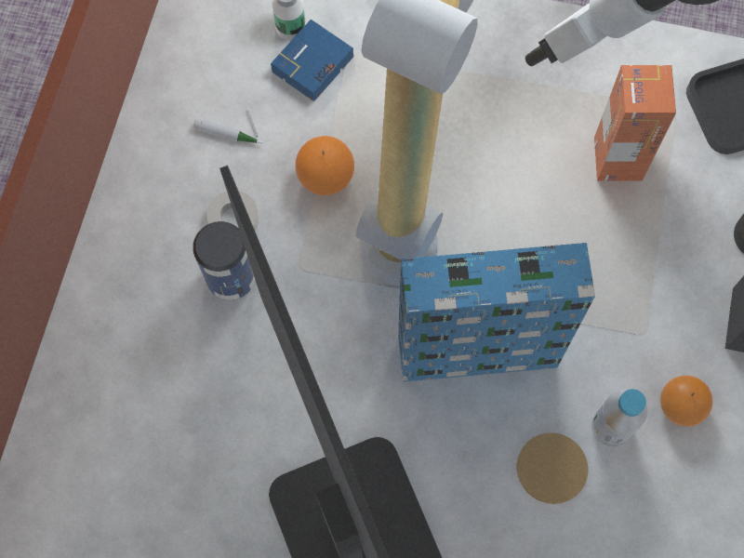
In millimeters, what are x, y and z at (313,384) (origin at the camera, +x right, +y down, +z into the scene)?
(-49, 90, 1004)

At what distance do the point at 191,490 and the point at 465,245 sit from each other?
481 millimetres

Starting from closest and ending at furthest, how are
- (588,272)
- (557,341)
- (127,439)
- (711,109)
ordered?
(588,272) < (557,341) < (127,439) < (711,109)

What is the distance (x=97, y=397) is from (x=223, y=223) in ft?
0.93

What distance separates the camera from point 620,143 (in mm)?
1502

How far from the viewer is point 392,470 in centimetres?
147.8

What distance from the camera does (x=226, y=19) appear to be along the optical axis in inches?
67.09

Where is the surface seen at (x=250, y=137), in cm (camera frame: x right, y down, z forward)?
(-16.7, -19.5, 162.9)

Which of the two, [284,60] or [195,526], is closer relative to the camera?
[195,526]

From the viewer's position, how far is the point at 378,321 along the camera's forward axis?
1552mm

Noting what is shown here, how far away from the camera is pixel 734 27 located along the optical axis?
2.52 metres

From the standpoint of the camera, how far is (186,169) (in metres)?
1.63

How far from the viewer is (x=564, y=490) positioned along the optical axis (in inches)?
57.98

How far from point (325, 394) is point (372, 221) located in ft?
0.77

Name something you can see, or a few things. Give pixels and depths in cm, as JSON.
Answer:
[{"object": "coaster", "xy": [552, 468], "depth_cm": 148.2}, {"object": "box", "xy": [491, 310], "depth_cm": 126.4}]

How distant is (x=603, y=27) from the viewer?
1134mm

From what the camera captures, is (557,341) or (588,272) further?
(557,341)

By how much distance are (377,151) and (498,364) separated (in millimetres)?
354
